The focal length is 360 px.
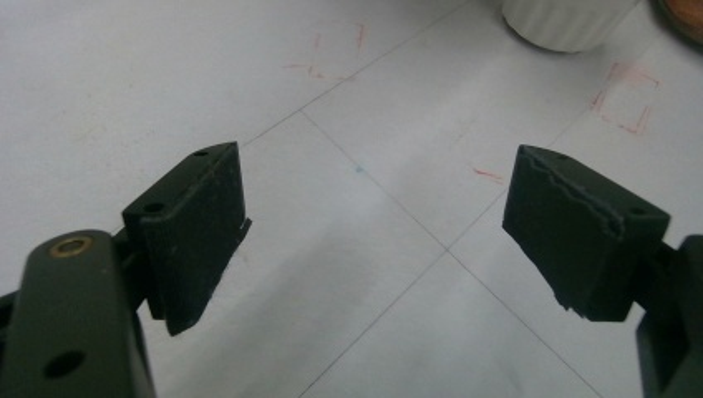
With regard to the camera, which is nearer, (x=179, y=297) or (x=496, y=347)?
(x=179, y=297)

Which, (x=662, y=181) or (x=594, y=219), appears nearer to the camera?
(x=594, y=219)

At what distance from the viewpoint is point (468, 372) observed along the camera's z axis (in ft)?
0.408

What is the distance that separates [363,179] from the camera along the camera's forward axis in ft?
0.516

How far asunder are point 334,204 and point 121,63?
0.434 ft

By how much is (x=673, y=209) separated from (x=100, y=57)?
280mm

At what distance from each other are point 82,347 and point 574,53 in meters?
0.243

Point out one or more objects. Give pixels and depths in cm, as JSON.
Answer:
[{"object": "cup", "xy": [569, 17], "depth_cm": 17.3}]

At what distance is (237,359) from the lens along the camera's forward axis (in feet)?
0.401

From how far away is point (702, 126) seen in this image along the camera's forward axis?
0.581ft

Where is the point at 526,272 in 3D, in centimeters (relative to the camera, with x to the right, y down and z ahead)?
(7.0, 2.9, 14.1)

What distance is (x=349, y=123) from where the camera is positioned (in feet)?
0.559

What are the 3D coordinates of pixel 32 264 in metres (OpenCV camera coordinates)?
(-0.057, 0.012, 0.064)

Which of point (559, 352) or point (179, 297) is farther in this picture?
point (559, 352)

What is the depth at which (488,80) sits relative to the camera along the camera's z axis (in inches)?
7.39

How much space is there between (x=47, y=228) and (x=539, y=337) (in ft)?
0.628

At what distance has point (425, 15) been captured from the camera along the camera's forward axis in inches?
8.10

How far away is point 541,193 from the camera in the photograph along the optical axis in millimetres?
85
